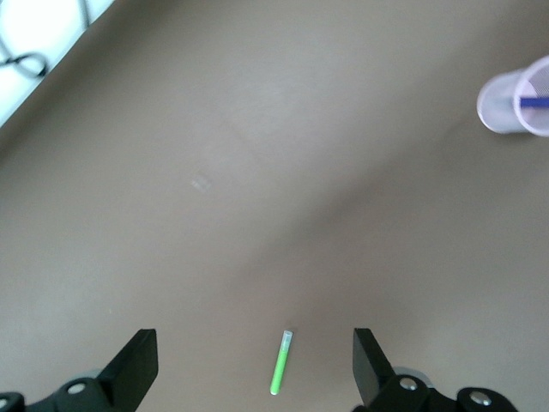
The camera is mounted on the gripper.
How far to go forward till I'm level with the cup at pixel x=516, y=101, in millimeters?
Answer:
268 millimeters
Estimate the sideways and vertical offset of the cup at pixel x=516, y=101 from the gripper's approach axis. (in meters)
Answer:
0.312 meters to the right, 0.176 meters up
